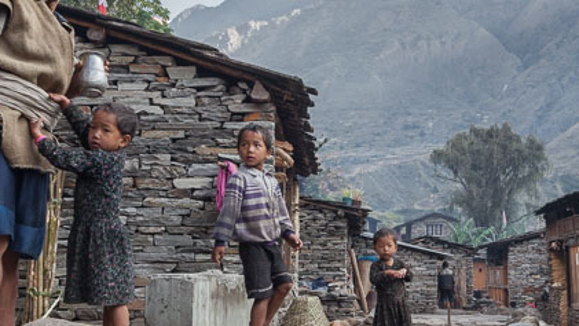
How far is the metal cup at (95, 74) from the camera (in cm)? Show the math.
Opposite edges: (92, 51), (92, 97)
Real size ≈ 24.4 cm
Size in the image = 97 - 51 = 46 px
Focal length ≈ 730 px
Distance = focal length * real size / size in the image = 730 * 24.4 / 46 = 387.2 cm
